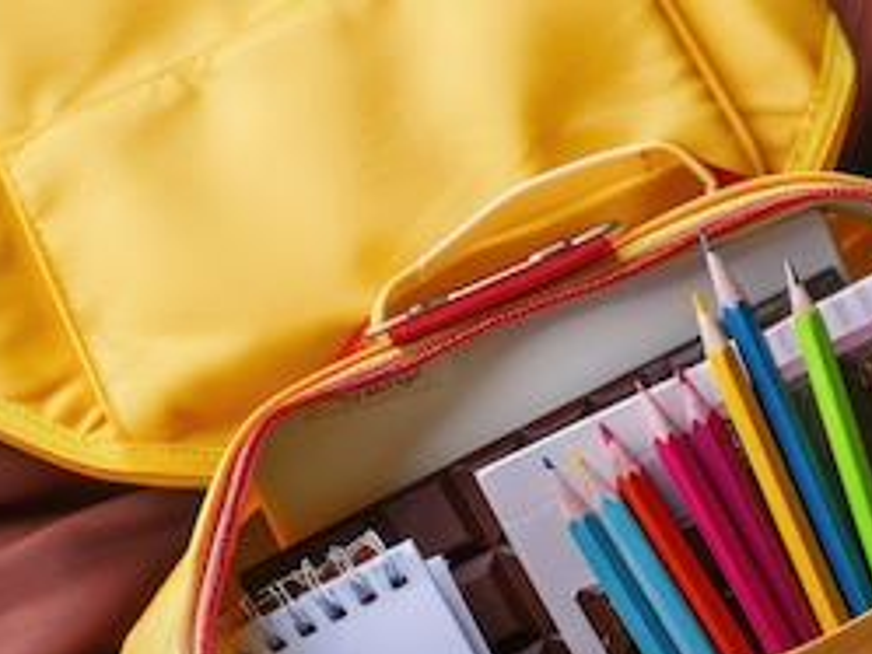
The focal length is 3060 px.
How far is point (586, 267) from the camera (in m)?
0.880
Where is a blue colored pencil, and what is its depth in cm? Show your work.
Pixel: (793, 438)
Edges: (705, 239), (866, 606)
Size in pixels = √((866 − 705)² + (606 − 239)²) = 401 px
Physical size ≈ 11.1 cm
Distance = focal length × physical size / size in pixels = 3060 × 11.1 / 401 = 84.7 cm
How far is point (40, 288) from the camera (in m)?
0.957
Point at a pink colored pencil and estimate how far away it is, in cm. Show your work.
Pixel: (747, 508)
Edges: (677, 372), (810, 638)
Size in pixels = √((810 − 677)² + (638 − 372)²) = 297 px
Physical size ≈ 8.3 cm
Distance = focal length × physical size / size in pixels = 3060 × 8.3 / 297 = 85.5 cm
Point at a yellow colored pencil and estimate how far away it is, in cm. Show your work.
Pixel: (772, 473)
Edges: (691, 295), (838, 627)
Size in pixels = √((838 − 691)² + (627 − 295)²) = 363 px
Physical size ≈ 10.0 cm
Distance = focal length × physical size / size in pixels = 3060 × 10.0 / 363 = 84.3 cm
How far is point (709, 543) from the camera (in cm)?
84.4
